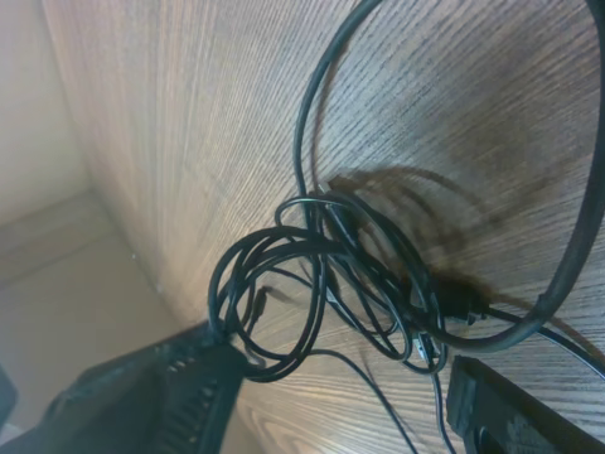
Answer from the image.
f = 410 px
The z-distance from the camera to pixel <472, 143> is 13 cm.
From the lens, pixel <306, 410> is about 45 cm away.
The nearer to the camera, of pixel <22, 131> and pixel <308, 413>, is pixel <308, 413>.
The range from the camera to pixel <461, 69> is 12 cm.
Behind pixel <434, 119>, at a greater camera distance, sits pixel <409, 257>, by 3 cm.
